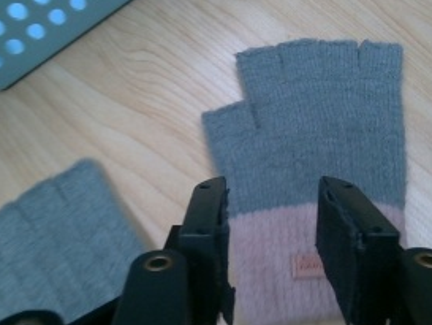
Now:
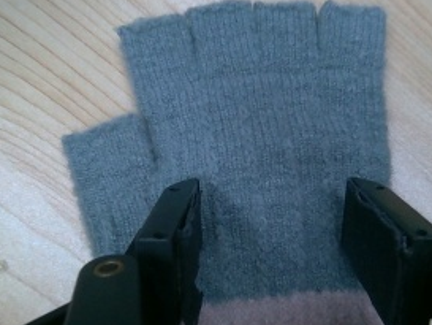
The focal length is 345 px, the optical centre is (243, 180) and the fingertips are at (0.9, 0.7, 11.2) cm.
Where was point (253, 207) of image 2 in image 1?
[319, 152]
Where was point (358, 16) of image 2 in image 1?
[385, 49]
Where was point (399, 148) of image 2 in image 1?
[411, 129]
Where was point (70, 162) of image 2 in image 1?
[205, 128]
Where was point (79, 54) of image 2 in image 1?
[208, 69]
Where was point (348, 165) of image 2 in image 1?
[377, 134]
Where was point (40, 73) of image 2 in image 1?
[184, 79]
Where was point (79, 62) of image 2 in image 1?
[208, 73]
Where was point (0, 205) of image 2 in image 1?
[158, 153]
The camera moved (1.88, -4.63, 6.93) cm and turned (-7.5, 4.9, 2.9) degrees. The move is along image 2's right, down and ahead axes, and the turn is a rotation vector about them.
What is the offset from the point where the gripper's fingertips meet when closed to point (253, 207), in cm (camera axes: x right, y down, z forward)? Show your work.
Same point in image 1: (319, 152)
Lens distortion: small
With the camera's turn undone = (319, 152) rotated by (7.5, -4.9, -2.9) degrees = (287, 103)
Disparity in y = 103 - 207 = -104 px
Pixels from centre = 103 - 180 = -77 px
Depth = (focal length × move down - pixels from centre × move ahead) / disparity = (345 × (-4.63) - (-77) × 6.93) / (-104) = (-1597.35 - (-533.61)) / (-104) = -1063.74 / (-104) = 10.2 cm
Right of the camera = (x - centre x) × depth / focal length = (253 - 243) × 10.2 / 345 = 0.3 cm
Down from the camera = (y - centre y) × depth / focal length = (207 - 180) × 10.2 / 345 = 0.8 cm
Offset = (right, down, depth) - fingertips = (0.3, 0.8, 10.2) - (0.9, 0.7, 11.2) = (-0.6, 0.1, -1.0) cm
Between the fingers? yes
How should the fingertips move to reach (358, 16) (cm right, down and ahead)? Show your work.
Same point in image 1: (385, 49)
Lens distortion: small
With the camera's turn undone = (385, 49) rotated by (7.5, -4.9, -2.9) degrees = (351, -7)
Disparity in y = -7 - 16 = -23 px
Pixels from centre = -7 - 180 = -187 px
Depth = (focal length × move down - pixels from centre × move ahead) / disparity = (345 × (-4.63) - (-187) × 6.93) / (-23) = (-1597.35 - (-1295.91)) / (-23) = -301.44 / (-23) = 13.1 cm
Right of the camera = (x - centre x) × depth / focal length = (358 - 243) × 13.1 / 345 = 4.4 cm
Down from the camera = (y - centre y) × depth / focal length = (16 - 180) × 13.1 / 345 = -6.2 cm
Offset = (right, down, depth) - fingertips = (4.4, -6.2, 13.1) - (0.9, 0.7, 11.2) = (3.5, -6.9, 1.9) cm
Between the fingers? no
